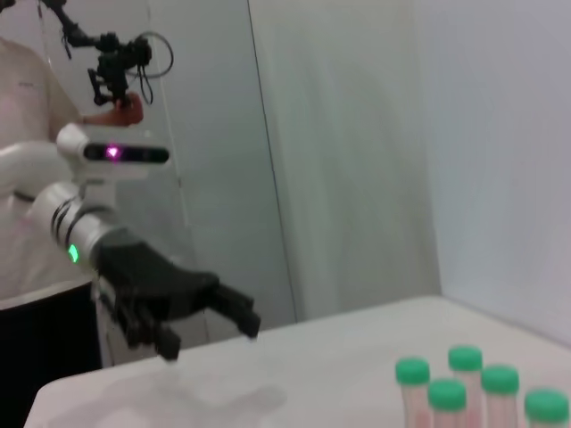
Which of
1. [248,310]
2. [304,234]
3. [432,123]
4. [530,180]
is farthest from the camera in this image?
[304,234]

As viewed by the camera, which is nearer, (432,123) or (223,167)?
(432,123)

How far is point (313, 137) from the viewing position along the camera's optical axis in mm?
1587

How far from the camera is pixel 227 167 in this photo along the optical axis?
2.160 meters

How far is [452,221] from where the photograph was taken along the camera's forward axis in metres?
0.863

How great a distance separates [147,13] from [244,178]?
732mm

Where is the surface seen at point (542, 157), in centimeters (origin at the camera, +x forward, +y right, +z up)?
(65.2, 29.9, 6.9)

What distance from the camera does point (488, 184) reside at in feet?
2.484

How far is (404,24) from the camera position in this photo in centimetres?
101.1

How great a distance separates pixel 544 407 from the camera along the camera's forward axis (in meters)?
0.284

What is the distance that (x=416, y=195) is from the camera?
108.9cm

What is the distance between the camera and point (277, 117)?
1913mm

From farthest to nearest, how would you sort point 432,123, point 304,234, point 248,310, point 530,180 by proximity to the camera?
point 304,234
point 432,123
point 530,180
point 248,310

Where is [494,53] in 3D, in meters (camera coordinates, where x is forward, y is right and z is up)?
(0.691, 0.257, 0.206)

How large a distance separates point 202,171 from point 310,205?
1.983 feet

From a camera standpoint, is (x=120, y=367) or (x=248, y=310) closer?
(x=248, y=310)

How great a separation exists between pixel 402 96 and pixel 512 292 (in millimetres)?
466

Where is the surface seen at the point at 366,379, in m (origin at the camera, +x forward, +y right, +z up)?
(0.652, 0.090, -0.197)

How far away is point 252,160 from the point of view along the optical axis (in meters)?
2.154

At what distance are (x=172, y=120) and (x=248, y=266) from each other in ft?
2.156

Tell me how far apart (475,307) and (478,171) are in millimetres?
217

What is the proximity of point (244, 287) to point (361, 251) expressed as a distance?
3.074 ft

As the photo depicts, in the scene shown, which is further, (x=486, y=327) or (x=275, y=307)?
(x=275, y=307)
